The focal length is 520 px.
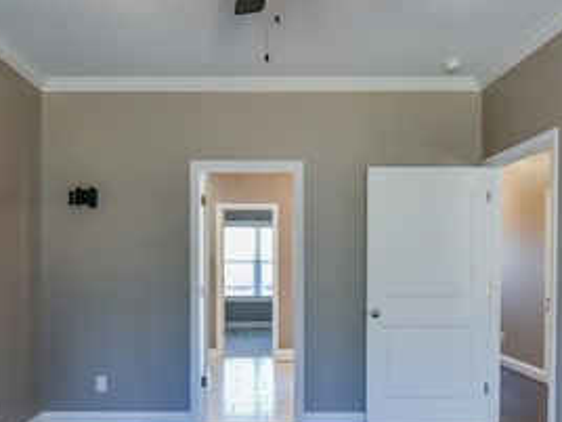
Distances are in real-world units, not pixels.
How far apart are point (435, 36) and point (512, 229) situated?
11.7 feet

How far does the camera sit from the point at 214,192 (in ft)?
23.2

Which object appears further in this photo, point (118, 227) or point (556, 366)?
point (118, 227)

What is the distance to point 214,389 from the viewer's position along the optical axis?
16.5ft

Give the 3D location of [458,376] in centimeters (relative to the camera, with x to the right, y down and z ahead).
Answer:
(128, 124, 376)

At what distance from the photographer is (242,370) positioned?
19.6 ft

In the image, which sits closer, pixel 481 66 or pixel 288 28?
pixel 288 28

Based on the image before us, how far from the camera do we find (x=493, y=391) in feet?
12.3

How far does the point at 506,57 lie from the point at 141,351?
324cm

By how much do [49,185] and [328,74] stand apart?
2.21 metres

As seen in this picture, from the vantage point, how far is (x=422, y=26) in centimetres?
320

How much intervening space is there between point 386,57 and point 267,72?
83 cm

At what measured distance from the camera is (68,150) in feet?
12.8

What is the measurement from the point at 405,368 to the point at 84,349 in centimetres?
241

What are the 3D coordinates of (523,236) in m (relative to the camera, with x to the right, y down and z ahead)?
(2.70, 0.34, 6.03)

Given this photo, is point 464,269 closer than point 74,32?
No

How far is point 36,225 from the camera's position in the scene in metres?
3.76

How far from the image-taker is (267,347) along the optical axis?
7726 millimetres

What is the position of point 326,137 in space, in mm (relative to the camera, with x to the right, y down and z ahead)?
(320, -514, 4027)

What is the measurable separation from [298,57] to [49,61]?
169cm

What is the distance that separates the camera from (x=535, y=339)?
18.3ft
